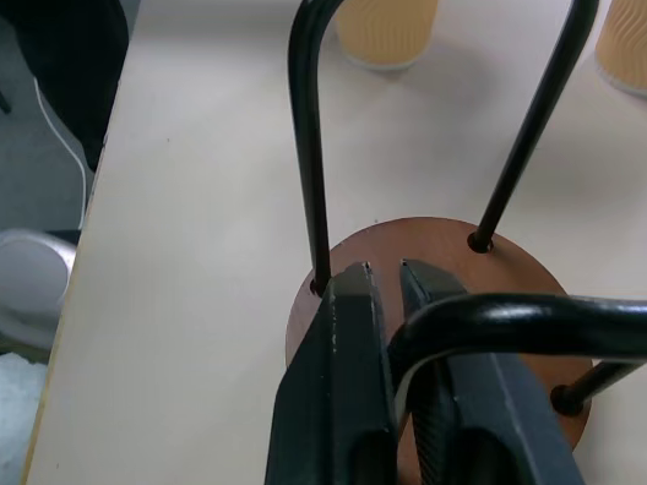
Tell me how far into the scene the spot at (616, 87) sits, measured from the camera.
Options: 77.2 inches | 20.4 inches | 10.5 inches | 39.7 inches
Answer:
10.5 inches
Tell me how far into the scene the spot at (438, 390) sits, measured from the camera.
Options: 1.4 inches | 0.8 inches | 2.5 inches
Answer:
2.5 inches
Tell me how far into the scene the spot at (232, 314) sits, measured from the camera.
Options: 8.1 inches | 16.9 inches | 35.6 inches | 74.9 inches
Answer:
8.1 inches
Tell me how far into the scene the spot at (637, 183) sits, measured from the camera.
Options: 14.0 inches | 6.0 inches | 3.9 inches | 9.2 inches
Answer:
9.2 inches
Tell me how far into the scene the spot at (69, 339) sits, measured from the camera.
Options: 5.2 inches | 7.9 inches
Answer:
7.9 inches
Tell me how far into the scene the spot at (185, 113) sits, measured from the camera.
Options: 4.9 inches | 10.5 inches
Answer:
10.5 inches
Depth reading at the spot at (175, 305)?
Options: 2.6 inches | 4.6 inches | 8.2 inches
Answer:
8.2 inches
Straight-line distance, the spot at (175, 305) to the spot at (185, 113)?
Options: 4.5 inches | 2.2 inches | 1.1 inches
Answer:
4.5 inches
